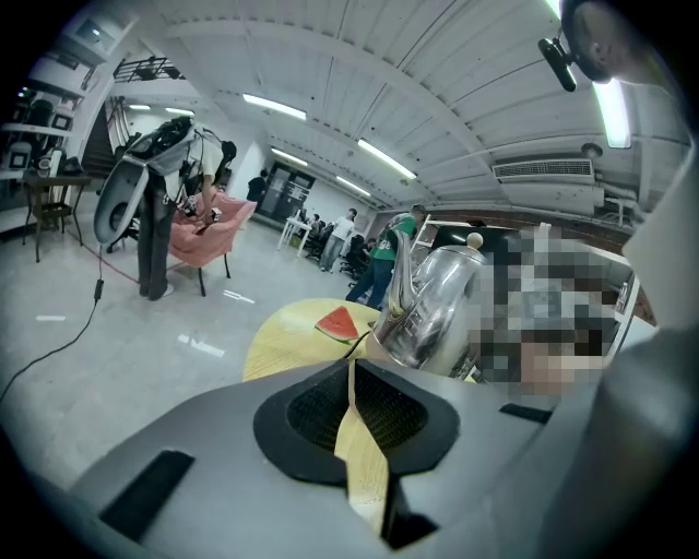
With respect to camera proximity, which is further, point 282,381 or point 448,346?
point 448,346

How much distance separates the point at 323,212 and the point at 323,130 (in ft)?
7.802

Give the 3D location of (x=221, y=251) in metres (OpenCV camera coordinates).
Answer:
(-1.236, -0.255, 1.338)

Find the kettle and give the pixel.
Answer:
(436, 301)

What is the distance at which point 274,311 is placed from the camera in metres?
1.512

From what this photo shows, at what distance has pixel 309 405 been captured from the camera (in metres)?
0.068

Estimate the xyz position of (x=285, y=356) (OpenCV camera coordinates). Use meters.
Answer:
(-0.099, 0.121, 0.231)

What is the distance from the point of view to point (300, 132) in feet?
10.566

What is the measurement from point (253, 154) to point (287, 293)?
4.561 meters

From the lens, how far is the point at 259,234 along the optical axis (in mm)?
4049

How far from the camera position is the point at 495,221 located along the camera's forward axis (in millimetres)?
2127

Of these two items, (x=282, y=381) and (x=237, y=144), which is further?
(x=237, y=144)

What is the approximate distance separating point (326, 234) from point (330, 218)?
66.2cm

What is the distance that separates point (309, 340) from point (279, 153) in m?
5.928

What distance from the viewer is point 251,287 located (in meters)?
1.689

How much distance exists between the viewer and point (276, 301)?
67.05 inches

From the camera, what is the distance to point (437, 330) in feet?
0.559

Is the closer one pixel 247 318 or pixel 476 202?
pixel 247 318
